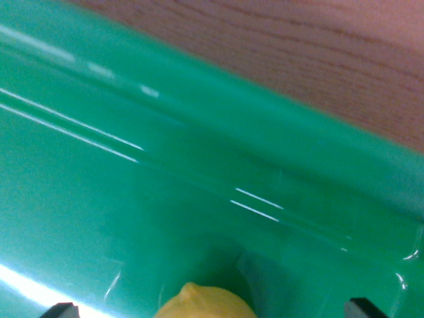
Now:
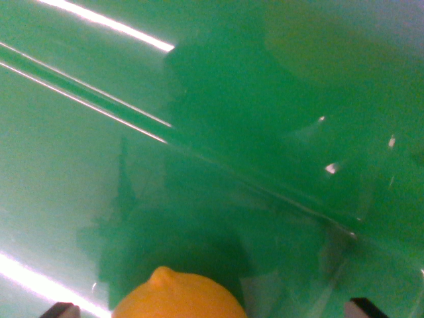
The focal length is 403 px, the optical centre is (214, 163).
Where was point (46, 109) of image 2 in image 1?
[90, 161]
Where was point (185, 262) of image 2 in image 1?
[207, 277]
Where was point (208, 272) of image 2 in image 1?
[225, 284]
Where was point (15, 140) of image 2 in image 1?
[67, 186]
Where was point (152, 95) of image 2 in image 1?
[174, 145]
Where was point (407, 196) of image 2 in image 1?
[383, 215]
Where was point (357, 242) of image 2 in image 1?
[344, 254]
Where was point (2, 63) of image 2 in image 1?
[54, 126]
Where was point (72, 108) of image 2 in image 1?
[111, 159]
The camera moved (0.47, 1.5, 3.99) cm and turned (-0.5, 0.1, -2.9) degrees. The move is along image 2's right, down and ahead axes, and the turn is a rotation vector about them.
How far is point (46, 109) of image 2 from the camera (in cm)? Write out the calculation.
Match in image 1: (90, 161)
Lens distortion: small
Without the rotation = (90, 161) rotated by (0.5, -0.1, 2.9) degrees = (90, 151)
Parallax in x = 90 - 46 = 44 px
Pixels from centre = 90 - 214 = -124 px
Depth = (focal length * move right - pixels from centre * move ahead) / parallax = (403 * 0.47 - (-124) * 3.99) / 44 = (189.41 - (-494.76)) / 44 = 684.17 / 44 = 15.5 cm
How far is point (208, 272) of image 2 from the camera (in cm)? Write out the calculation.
Match in image 1: (225, 284)
Lens distortion: small
Without the rotation = (225, 284) rotated by (0.5, -0.1, 2.9) degrees = (218, 281)
Parallax in x = 218 - 208 = 10 px
Pixels from centre = 218 - 214 = 4 px
Depth = (focal length * move right - pixels from centre * move ahead) / parallax = (403 * 0.47 - 4 * 3.99) / 10 = (189.41 - 15.96) / 10 = 173.45 / 10 = 17.3 cm
